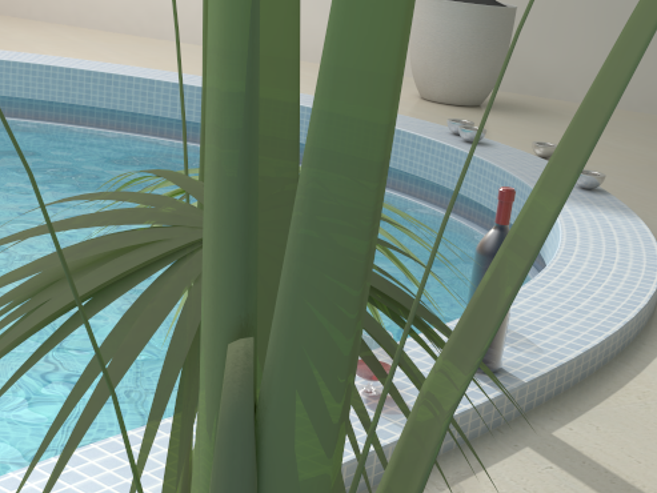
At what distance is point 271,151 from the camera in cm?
34

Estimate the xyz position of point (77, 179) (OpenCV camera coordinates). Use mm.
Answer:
(-1171, -313, 5569)

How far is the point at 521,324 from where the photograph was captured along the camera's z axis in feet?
10.3

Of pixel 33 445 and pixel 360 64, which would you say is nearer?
pixel 360 64

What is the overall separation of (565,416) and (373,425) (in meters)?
2.52

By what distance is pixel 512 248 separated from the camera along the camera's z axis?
1.08 feet

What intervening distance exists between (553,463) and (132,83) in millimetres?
4620

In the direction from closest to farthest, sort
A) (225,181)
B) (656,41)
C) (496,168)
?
(225,181), (496,168), (656,41)

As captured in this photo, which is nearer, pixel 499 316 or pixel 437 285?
pixel 499 316

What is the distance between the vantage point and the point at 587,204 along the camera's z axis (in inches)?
186

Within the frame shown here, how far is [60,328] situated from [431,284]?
3.75 meters

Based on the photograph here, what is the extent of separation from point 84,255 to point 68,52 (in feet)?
23.6

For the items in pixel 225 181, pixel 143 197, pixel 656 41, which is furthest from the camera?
pixel 656 41

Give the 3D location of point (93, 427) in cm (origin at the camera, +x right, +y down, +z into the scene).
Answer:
(-60, 46, 302)

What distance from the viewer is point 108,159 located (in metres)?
6.05

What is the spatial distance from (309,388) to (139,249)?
2.08ft

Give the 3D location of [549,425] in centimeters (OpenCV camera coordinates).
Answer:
(51, 41, 270)

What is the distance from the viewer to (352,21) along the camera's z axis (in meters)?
0.24

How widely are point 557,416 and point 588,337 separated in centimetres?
40

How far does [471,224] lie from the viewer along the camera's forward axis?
556cm

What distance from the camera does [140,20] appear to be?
910 cm

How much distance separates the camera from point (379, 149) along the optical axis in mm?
253

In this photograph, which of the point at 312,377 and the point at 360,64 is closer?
the point at 360,64
